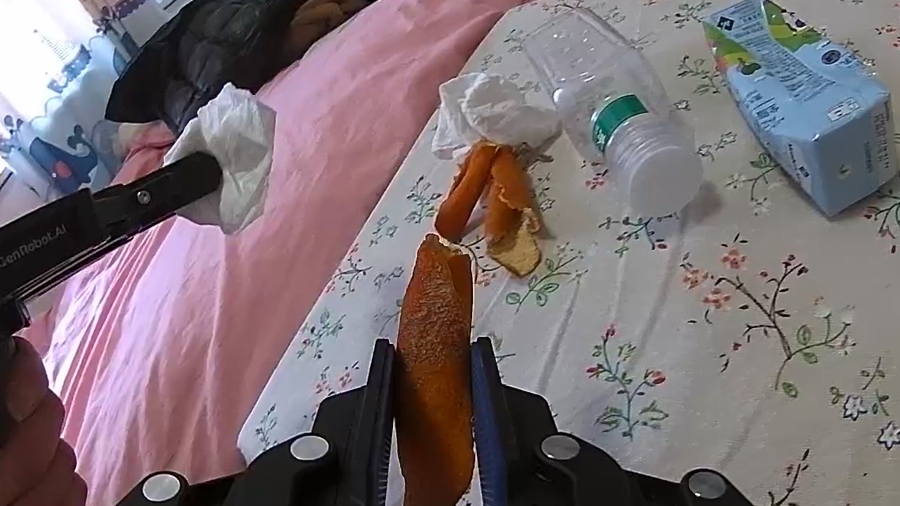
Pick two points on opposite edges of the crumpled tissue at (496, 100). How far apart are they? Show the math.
Actual size ≈ 4.5 cm
Edges: (496, 73), (496, 145)
Size in pixels = 145 − 73 = 72 px
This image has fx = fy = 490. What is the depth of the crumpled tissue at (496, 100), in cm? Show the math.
Distance = focal length × actual size / size in pixels = 490 × 4.5 / 72 = 30.6 cm
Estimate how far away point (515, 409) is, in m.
0.09
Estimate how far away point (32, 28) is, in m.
1.04
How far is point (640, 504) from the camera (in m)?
0.06
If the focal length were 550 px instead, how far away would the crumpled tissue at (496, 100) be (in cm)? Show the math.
Distance = focal length × actual size / size in pixels = 550 × 4.5 / 72 = 34.4 cm
